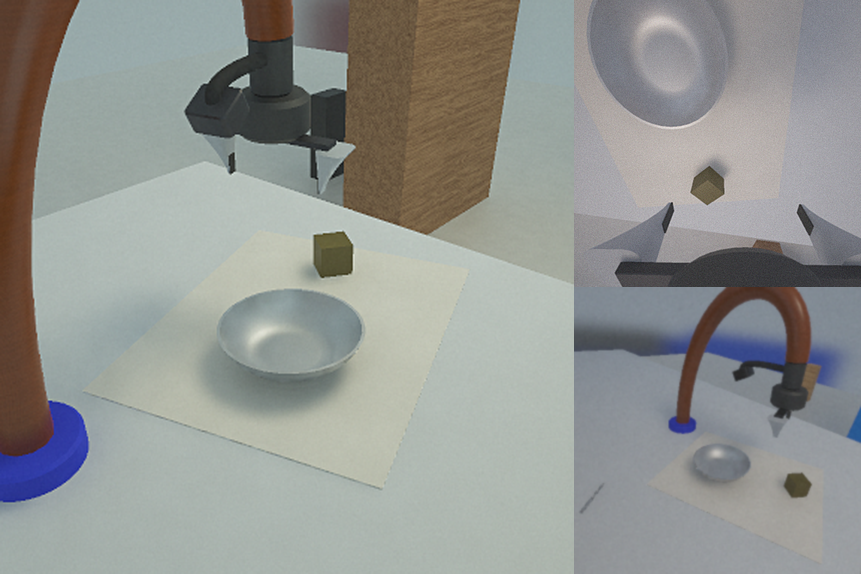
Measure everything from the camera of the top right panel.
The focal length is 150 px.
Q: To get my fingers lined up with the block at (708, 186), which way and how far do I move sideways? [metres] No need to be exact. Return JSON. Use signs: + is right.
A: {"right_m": -0.03}
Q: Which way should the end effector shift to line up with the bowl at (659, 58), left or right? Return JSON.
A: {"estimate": "left"}
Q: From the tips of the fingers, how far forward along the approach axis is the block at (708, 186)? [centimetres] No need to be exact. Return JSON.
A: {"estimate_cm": 9}
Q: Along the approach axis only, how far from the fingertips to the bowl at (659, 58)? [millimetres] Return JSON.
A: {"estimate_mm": 117}
